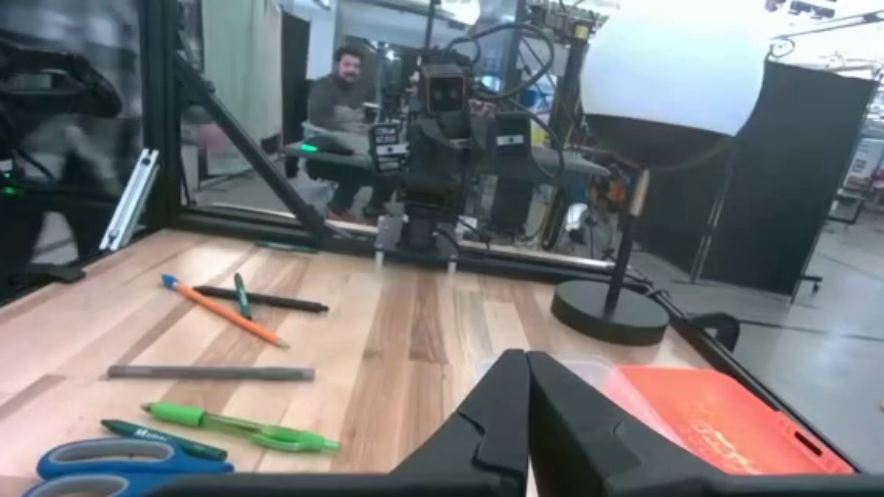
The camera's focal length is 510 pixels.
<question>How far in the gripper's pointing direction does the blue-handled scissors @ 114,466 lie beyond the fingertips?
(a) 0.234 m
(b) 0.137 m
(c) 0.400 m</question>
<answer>(b) 0.137 m</answer>
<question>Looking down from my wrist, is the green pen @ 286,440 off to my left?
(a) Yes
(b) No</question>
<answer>(a) Yes</answer>
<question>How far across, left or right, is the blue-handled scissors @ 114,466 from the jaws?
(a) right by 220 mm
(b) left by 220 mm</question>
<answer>(b) left by 220 mm</answer>
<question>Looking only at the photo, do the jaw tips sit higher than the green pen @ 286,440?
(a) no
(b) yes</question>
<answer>(b) yes</answer>
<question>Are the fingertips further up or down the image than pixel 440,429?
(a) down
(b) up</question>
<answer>(b) up</answer>
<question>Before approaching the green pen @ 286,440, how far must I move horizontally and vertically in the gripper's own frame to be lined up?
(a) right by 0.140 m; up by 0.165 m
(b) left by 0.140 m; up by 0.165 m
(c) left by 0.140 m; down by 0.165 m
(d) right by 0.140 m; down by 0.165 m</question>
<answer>(c) left by 0.140 m; down by 0.165 m</answer>
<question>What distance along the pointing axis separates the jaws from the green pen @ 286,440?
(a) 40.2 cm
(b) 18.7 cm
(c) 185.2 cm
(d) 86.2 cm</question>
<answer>(b) 18.7 cm</answer>
